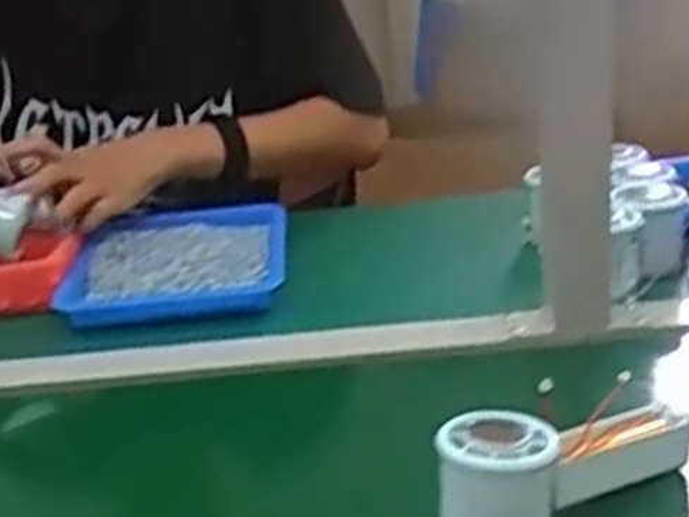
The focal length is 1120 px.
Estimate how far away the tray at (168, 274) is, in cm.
93.9
